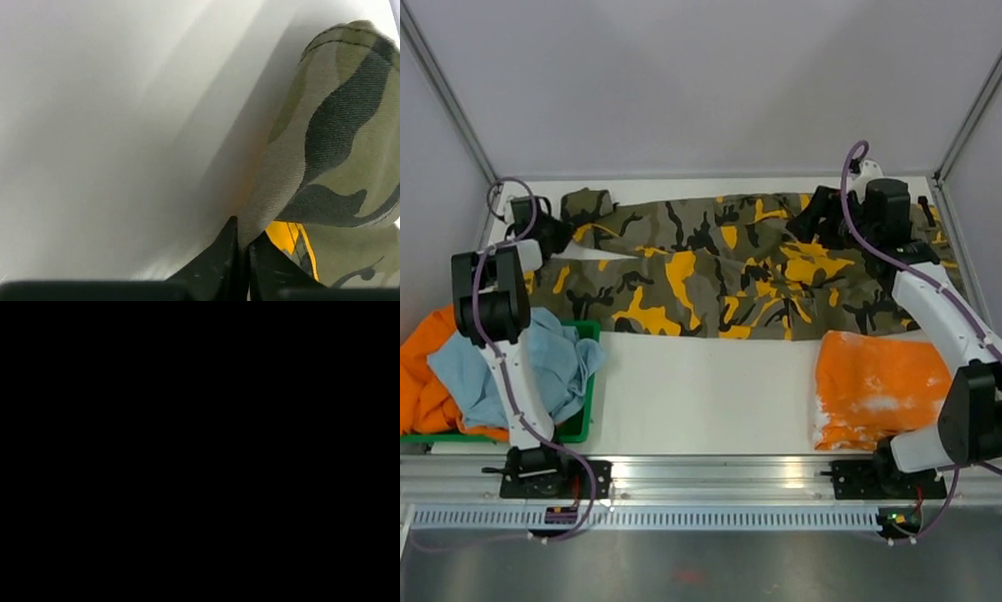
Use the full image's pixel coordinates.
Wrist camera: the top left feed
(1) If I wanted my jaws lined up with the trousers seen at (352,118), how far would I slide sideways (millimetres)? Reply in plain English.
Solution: Lining my fingers up with the trousers seen at (352,118) takes a sideways move of 43 mm right.
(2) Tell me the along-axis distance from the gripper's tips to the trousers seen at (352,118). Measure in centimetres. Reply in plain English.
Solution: Counting only the direction the gripper points, the trousers seen at (352,118) is ahead of the jaw tips by 1.9 cm.
